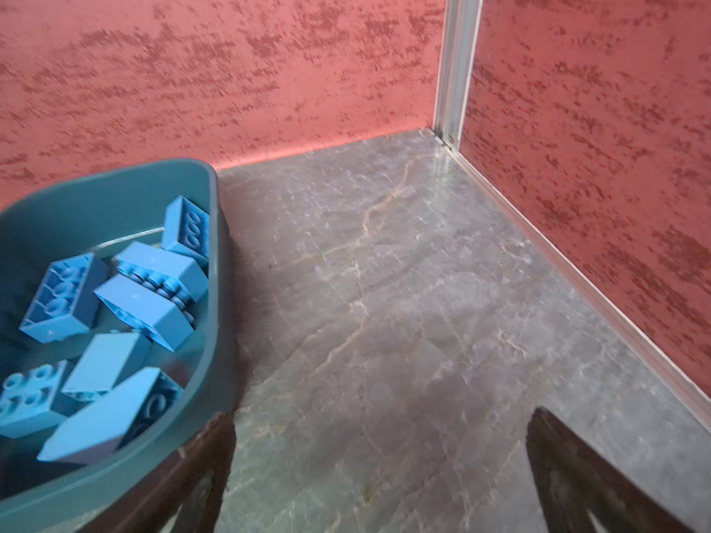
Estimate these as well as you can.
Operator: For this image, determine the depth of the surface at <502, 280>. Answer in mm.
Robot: 249 millimetres
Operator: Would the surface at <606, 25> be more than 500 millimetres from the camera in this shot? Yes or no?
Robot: no
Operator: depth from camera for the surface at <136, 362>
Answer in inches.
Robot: 8.7 inches
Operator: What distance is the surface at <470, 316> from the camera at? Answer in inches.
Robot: 9.1 inches
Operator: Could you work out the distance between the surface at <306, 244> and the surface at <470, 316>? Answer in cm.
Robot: 16.2 centimetres
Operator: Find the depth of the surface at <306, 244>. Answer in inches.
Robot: 11.6 inches
